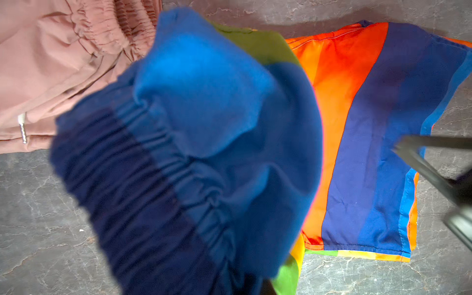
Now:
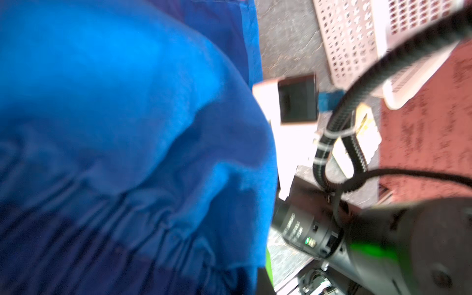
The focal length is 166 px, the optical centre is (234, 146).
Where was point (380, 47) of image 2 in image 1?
out of view
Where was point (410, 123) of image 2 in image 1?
out of view
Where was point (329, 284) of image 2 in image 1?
out of view
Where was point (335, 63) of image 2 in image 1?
out of view
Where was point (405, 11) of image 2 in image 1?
out of view
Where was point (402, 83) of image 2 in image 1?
out of view
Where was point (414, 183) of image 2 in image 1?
out of view
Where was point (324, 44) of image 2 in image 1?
out of view
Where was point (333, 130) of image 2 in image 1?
moved
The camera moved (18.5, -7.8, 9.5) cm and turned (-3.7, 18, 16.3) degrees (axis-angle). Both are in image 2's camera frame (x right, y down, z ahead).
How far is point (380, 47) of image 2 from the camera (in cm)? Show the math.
Same point in image 1: out of view, so can't triangulate
Depth by eye ≈ 21.2 cm
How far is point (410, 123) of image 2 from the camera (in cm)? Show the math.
Same point in image 1: out of view, so can't triangulate
Depth by eye ≈ 44.2 cm
